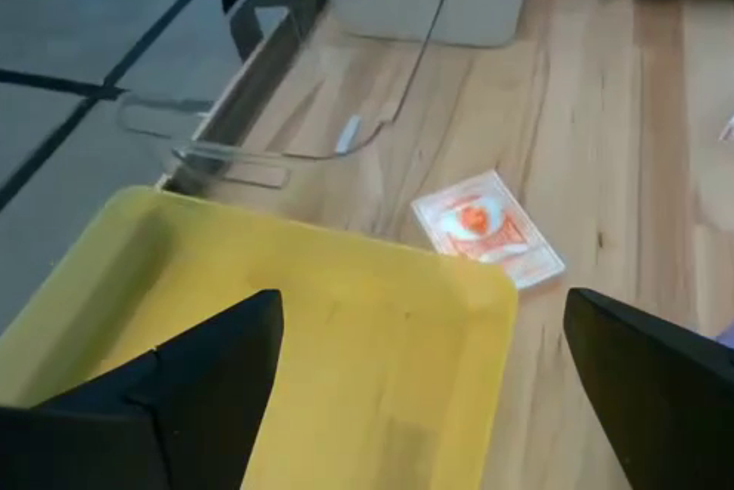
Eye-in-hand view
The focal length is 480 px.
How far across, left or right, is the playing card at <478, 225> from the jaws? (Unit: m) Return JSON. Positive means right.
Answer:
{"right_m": 0.049}
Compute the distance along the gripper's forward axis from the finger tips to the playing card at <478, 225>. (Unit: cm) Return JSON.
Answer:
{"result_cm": 20.1}
